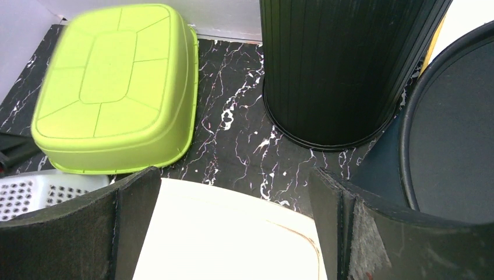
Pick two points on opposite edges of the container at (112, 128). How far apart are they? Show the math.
True size ≈ 26.5 cm
Edge pixels: (42, 88), (197, 88)
Apparent size = 197 - 42 = 155 px
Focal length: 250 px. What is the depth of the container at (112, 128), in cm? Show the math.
Depth = focal length × true size / apparent size = 250 × 26.5 / 155 = 42.7 cm
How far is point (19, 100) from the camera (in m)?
0.592
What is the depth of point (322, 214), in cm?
12.4
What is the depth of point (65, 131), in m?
0.395
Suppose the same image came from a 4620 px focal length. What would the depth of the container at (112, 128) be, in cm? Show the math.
Depth = focal length × true size / apparent size = 4620 × 26.5 / 155 = 789.9 cm
